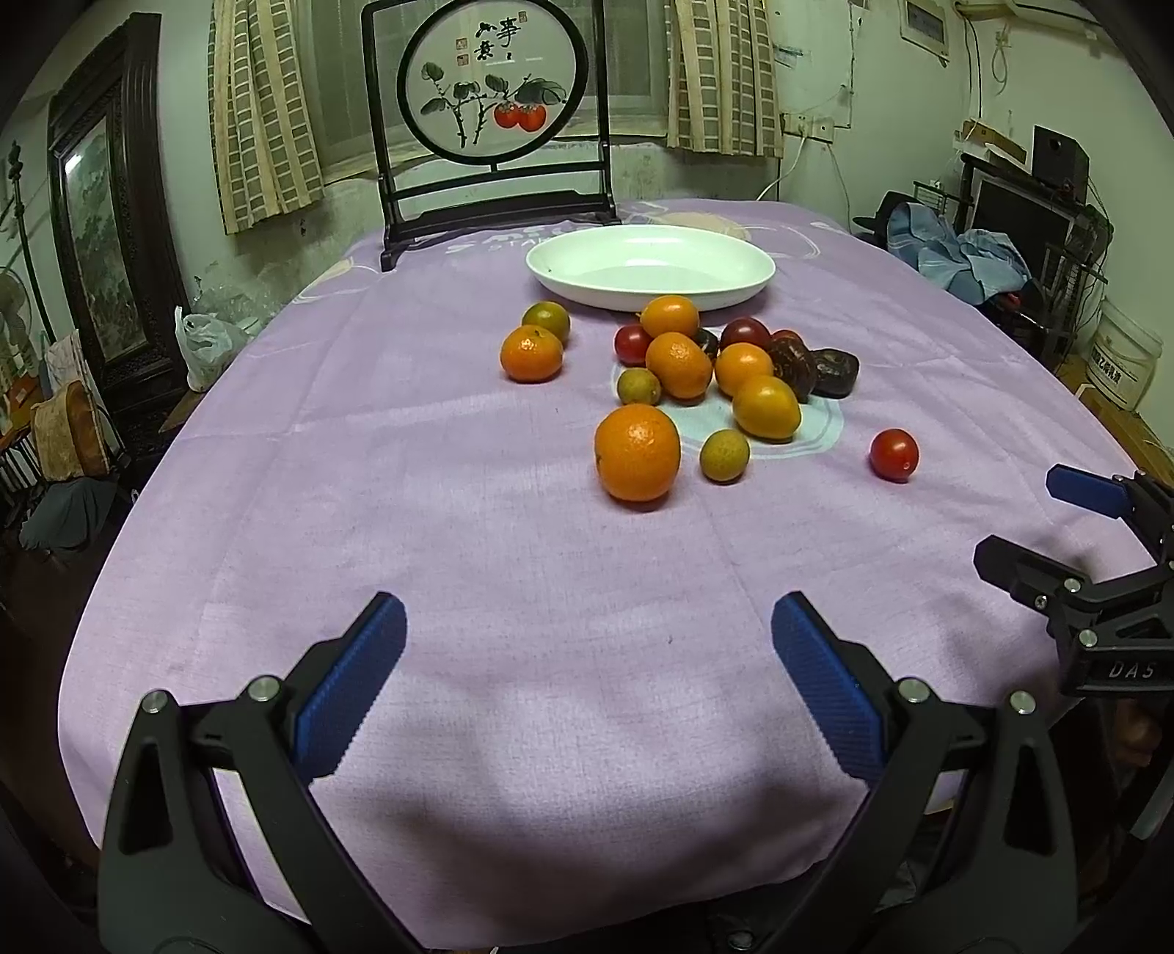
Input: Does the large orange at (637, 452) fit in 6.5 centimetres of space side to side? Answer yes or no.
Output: Yes.
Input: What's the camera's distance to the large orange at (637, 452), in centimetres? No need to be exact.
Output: Estimated at 20 centimetres.
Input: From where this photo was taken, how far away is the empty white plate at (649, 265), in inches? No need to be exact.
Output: 19 inches.
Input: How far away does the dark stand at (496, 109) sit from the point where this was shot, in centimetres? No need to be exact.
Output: Depth: 50 centimetres.
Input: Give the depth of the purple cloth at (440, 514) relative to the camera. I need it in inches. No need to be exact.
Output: 9 inches.
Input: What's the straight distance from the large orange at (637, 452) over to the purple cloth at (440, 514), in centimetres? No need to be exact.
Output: 10 centimetres or so.
